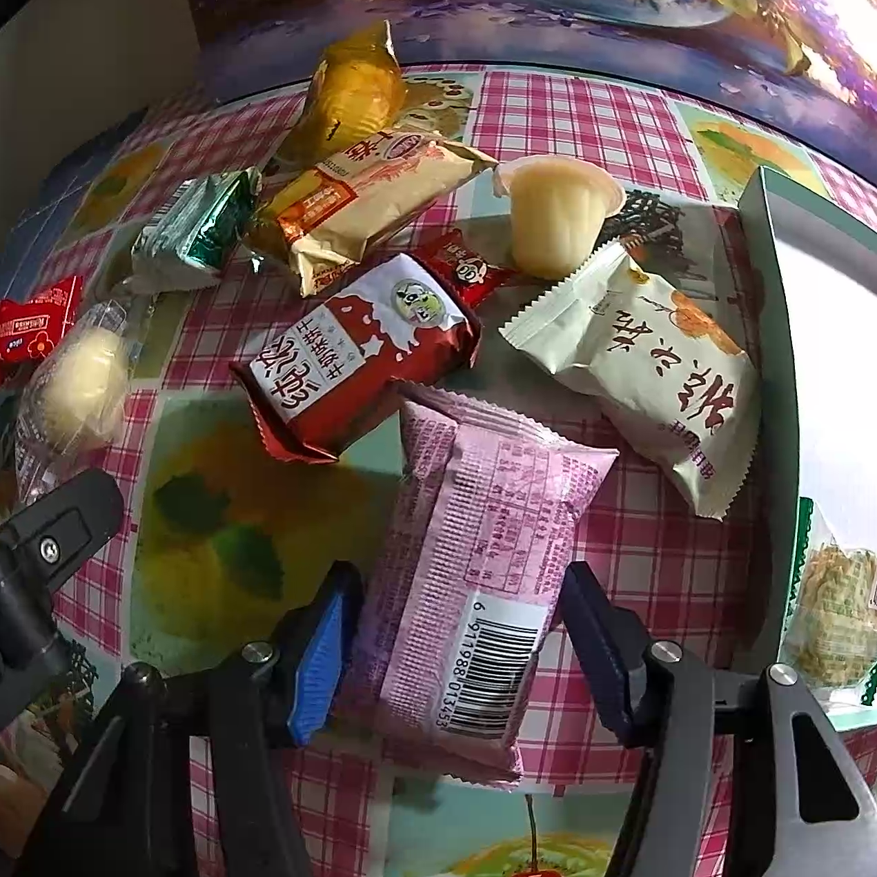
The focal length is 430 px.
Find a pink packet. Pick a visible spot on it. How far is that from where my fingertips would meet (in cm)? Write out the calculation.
Where the fingertips would meet: pixel (460, 578), depth ≈ 12.9 cm
Pink packet: pixel (494, 497), depth ≈ 9.6 cm
Forward = object depth - fingertip depth = 9.6 - 12.9 = -3.3 cm
Right of the fingertips ≈ 0.7 cm
Down from the fingertips ≈ -2.9 cm
Straight-line distance = √(forward² + right² + down²) = √((-3.3)² + 0.7² + (-2.9)²) = 4.4 cm
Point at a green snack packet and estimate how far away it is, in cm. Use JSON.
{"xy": [188, 241], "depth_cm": 14.0}
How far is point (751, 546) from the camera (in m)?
0.120
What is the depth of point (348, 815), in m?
0.108
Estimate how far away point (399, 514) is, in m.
0.100
